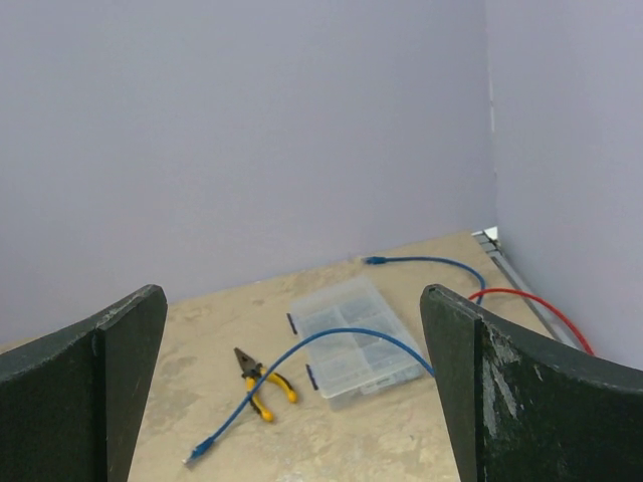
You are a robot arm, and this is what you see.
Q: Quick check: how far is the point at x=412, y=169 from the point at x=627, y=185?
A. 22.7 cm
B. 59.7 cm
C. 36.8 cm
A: C
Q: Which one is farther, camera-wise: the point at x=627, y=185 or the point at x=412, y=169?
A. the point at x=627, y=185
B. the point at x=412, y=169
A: B
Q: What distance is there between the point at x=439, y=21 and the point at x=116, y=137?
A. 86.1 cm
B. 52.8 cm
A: B
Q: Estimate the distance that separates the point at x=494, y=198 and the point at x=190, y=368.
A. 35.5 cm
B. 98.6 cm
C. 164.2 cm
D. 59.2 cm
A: D
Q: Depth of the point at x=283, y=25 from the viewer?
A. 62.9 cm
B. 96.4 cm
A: A
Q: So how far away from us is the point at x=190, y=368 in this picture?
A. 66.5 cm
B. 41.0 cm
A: A
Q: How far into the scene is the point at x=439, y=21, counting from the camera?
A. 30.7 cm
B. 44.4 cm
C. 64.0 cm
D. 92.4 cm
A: C
